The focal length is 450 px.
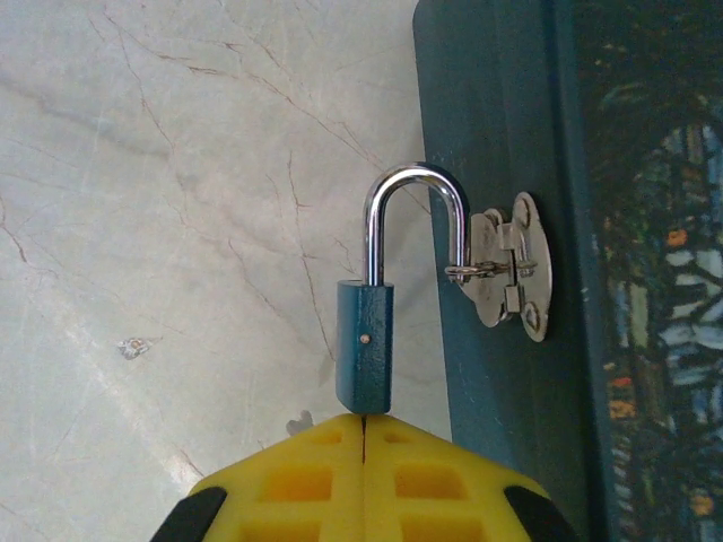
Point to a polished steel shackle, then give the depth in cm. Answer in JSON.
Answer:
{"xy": [375, 235], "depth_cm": 8.6}

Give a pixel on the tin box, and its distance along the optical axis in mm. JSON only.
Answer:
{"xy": [486, 136], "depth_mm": 83}

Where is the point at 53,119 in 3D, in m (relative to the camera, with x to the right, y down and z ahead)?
(-0.083, -0.042, 0.121)

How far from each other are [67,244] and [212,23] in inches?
2.94

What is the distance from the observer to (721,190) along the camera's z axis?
0.058 metres

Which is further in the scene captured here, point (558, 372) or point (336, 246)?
point (336, 246)

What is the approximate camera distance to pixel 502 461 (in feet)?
0.299

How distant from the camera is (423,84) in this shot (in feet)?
0.417

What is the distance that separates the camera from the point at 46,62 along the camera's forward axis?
121mm

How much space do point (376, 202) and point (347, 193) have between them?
0.046 metres

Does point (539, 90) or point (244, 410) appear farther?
point (244, 410)

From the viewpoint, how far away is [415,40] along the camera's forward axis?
132 mm

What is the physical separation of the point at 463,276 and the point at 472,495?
0.038 m

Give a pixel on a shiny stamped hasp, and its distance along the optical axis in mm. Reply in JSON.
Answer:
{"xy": [508, 277], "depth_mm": 76}

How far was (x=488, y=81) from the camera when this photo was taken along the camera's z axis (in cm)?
7.9

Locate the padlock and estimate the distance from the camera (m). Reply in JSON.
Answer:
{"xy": [365, 348], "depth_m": 0.086}

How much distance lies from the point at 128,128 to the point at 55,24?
0.034m

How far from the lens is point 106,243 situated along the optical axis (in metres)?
0.122

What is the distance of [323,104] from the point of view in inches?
5.08

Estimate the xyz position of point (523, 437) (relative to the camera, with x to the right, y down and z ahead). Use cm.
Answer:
(3.0, 3.0, 7.9)

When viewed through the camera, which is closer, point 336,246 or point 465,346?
point 465,346
